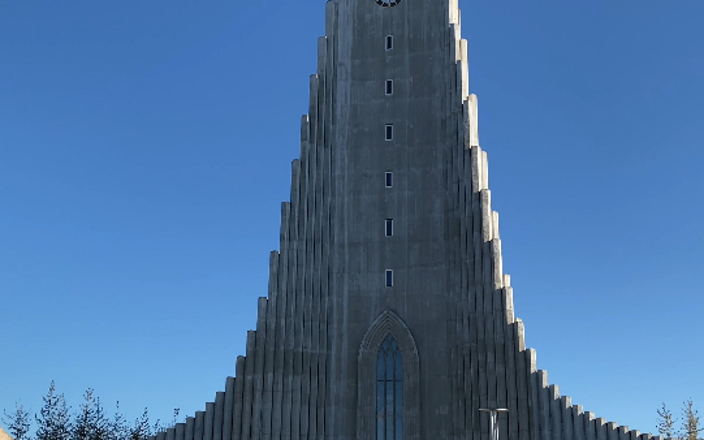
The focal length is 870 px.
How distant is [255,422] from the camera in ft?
126

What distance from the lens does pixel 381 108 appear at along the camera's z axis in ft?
142

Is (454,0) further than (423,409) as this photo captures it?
Yes

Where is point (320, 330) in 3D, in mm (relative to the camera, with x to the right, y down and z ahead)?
(-1405, 4981, 39725)

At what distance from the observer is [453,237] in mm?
39865

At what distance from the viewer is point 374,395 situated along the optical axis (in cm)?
3870

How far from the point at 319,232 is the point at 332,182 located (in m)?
2.64

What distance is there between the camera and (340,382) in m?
39.1

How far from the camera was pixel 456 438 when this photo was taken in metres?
37.1

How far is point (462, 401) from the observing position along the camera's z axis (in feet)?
123

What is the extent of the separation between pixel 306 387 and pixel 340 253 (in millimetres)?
6375

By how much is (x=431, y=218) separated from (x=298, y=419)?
35.8 feet

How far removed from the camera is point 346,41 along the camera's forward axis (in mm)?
44983

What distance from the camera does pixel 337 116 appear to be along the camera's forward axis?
143ft

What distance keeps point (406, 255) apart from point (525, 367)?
7406 millimetres

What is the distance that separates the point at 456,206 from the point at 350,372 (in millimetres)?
9001

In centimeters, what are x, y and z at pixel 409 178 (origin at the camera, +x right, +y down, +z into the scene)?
(276, -197, 4169)

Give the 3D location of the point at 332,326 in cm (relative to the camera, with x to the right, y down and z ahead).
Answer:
(-88, 482, 3983)

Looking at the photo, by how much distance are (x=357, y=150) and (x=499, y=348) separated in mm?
12001
